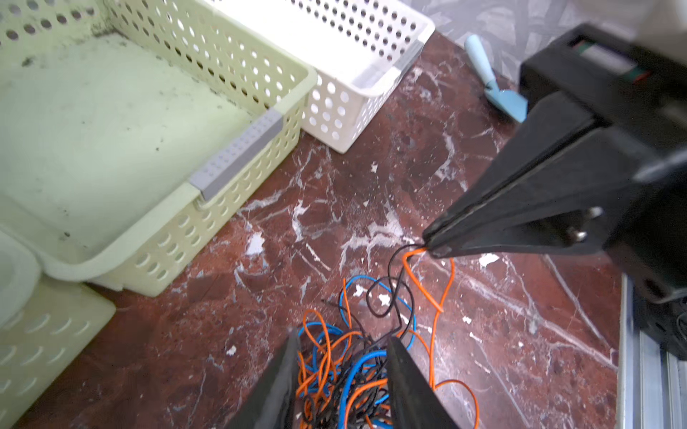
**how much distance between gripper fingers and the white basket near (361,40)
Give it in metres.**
0.412 metres

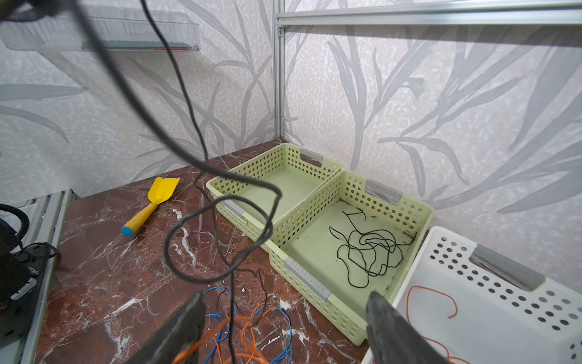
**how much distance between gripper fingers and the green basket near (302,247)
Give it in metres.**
0.353 metres

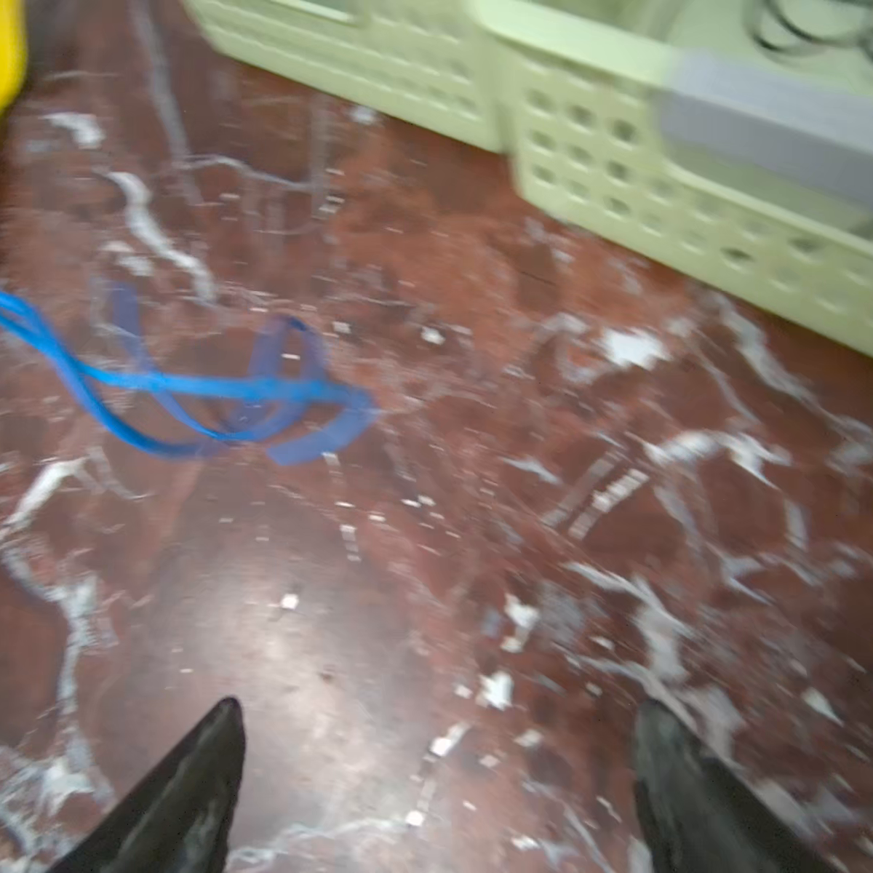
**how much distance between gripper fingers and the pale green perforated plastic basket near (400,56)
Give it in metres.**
0.216 metres

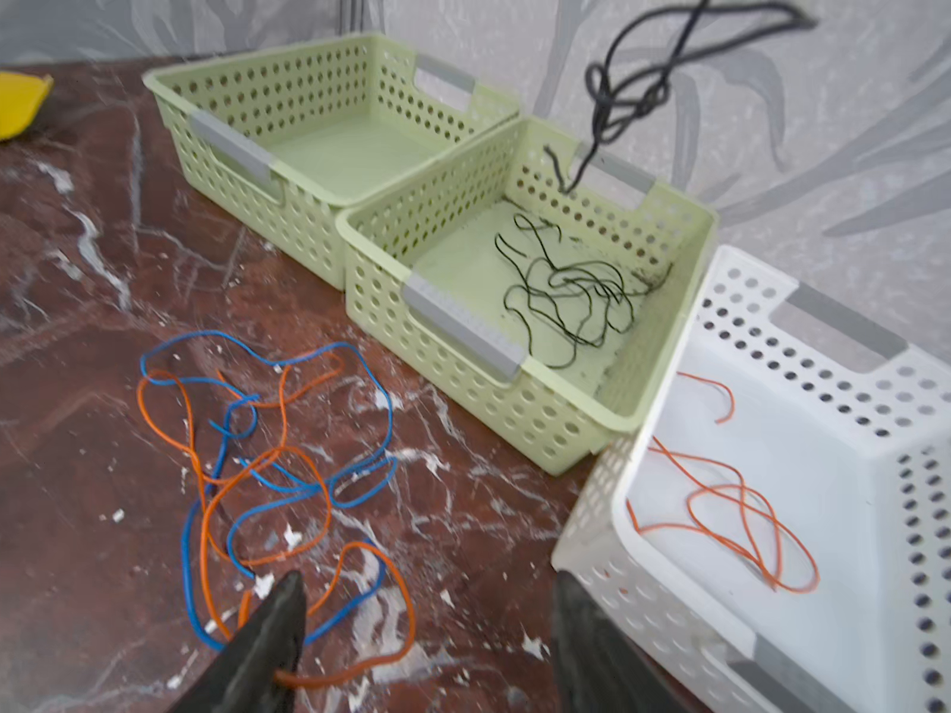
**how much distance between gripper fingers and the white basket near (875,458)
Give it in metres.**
0.439 metres

